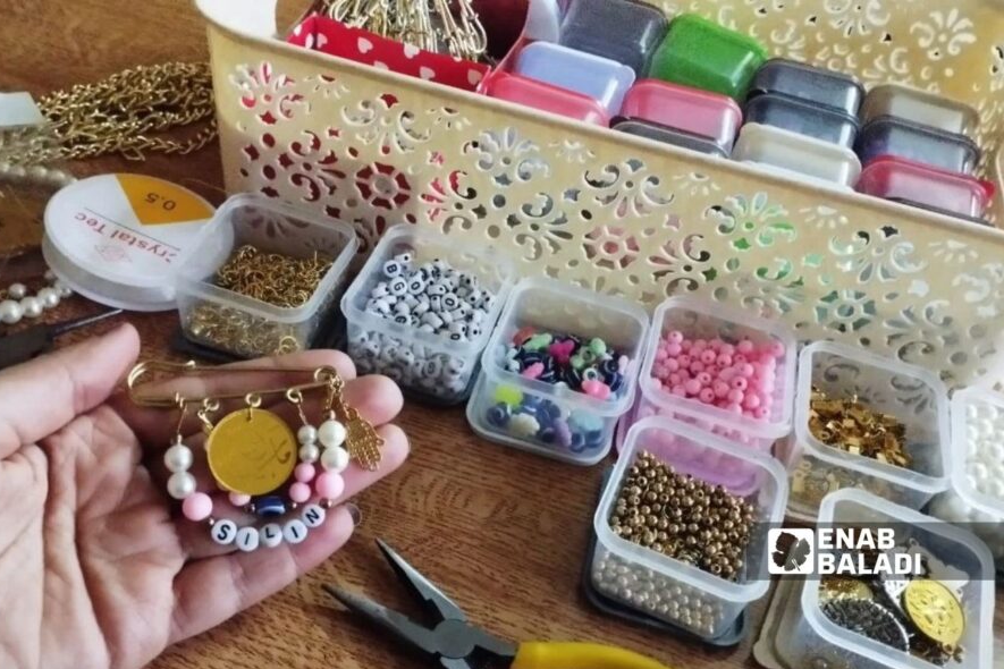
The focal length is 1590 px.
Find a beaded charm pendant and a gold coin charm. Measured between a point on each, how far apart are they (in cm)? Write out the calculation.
Beaded charm pendant: pixel (270, 465), depth ≈ 45.6 cm
Gold coin charm: pixel (252, 451), depth ≈ 45.7 cm
Gap across the image ≈ 0.7 cm
Depth gap = 45.7 - 45.6 = 0.1 cm
Total distance = √(gap across the image² + depth gap²) = √(0.7² + 0.1²) = 0.7 cm
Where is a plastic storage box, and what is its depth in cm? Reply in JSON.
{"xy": [676, 576], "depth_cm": 44.4}
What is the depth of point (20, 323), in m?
0.502
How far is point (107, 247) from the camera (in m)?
0.517
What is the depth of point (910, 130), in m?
0.544
